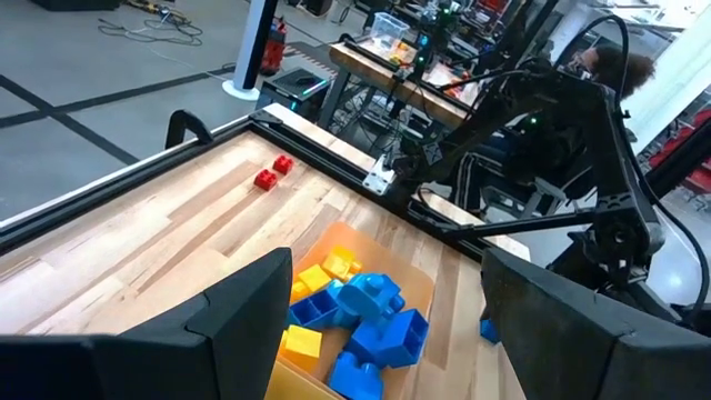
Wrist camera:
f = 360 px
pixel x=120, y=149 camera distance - 1.92 metres
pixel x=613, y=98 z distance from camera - 0.48 metres
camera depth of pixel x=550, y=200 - 2.03 metres
